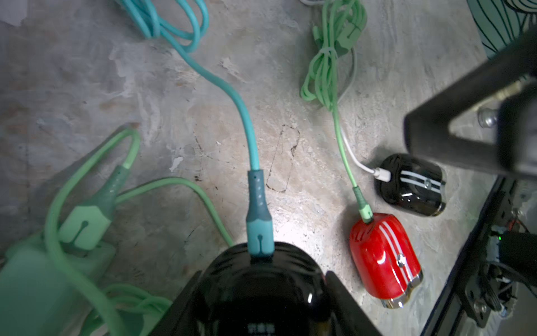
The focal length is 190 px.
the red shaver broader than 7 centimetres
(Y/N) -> N
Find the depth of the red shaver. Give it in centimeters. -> approx. 15.4 centimetres
